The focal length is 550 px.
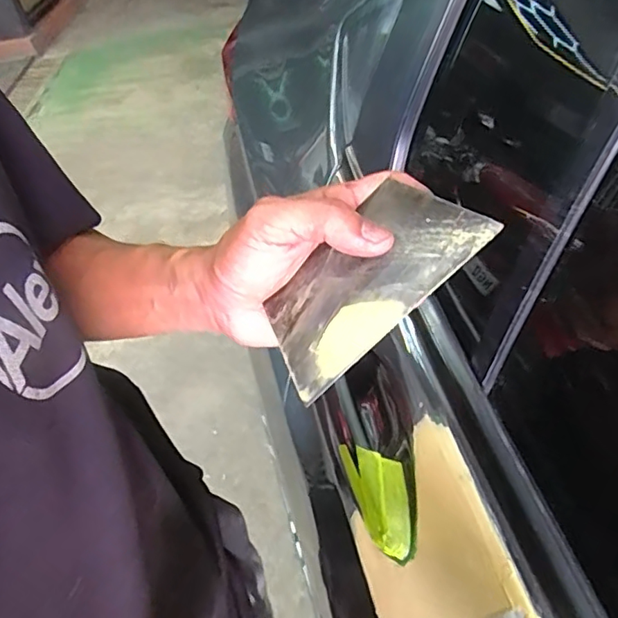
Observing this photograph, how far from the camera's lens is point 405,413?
391mm

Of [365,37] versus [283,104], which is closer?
[365,37]

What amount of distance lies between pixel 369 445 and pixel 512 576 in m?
0.143

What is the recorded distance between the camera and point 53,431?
25.0 cm

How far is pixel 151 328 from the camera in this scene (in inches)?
14.84

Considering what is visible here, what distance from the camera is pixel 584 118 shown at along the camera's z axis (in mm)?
1109

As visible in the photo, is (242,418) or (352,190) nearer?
(352,190)

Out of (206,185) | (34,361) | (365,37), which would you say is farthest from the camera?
(206,185)

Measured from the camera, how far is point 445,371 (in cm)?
36.9

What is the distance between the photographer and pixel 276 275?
29.9cm

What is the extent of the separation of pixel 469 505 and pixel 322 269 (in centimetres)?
16.9

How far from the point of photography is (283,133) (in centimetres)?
149.1

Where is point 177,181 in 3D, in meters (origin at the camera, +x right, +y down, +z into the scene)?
(-0.604, -0.586, 2.551)

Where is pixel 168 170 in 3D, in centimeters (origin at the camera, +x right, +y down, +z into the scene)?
(-65.9, -65.0, 261.9)

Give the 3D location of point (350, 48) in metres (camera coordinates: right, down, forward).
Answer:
(0.041, -0.253, 0.537)

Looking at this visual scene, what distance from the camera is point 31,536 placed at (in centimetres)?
24.2

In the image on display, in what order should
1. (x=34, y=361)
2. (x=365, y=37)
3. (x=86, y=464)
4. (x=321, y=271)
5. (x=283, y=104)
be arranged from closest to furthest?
(x=34, y=361) < (x=86, y=464) < (x=321, y=271) < (x=365, y=37) < (x=283, y=104)

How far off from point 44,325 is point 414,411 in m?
0.242

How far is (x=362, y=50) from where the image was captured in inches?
20.34

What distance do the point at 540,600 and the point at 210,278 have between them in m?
0.246

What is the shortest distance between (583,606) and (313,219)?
0.232m

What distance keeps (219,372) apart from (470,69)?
108.2 centimetres

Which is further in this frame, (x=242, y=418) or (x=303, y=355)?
(x=242, y=418)
